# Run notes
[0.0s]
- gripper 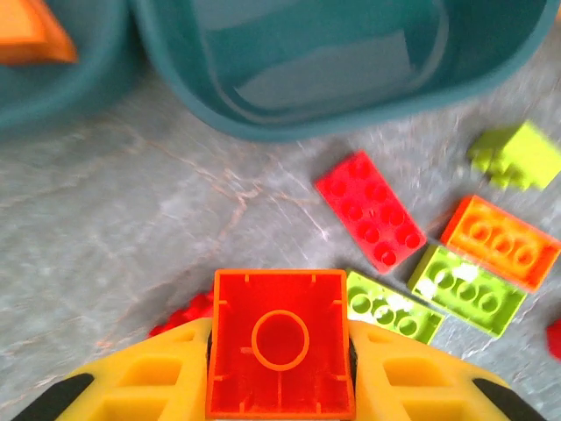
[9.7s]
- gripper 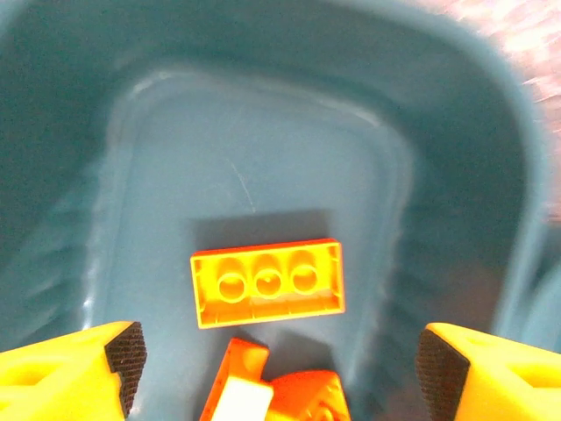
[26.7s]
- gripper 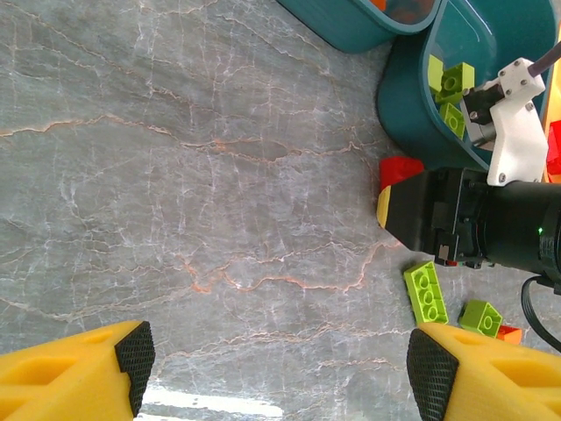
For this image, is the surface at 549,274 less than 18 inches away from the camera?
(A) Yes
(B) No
(A) Yes
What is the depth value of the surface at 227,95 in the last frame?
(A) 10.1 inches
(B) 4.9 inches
(A) 10.1 inches
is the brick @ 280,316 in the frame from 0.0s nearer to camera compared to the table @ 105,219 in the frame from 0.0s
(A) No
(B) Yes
(B) Yes
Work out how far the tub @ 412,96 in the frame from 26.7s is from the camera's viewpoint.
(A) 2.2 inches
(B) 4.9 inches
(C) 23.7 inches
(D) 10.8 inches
(D) 10.8 inches
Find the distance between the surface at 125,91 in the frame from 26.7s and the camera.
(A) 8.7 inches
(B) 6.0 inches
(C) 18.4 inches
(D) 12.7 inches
(A) 8.7 inches
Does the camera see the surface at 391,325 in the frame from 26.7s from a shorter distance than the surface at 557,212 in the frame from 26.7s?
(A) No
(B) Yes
(A) No
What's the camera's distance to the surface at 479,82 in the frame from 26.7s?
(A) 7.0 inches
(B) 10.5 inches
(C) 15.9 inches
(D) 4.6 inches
(C) 15.9 inches
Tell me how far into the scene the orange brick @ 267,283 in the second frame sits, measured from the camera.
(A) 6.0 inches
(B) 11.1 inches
(A) 6.0 inches
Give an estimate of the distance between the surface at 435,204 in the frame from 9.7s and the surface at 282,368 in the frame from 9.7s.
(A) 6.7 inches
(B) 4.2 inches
(B) 4.2 inches
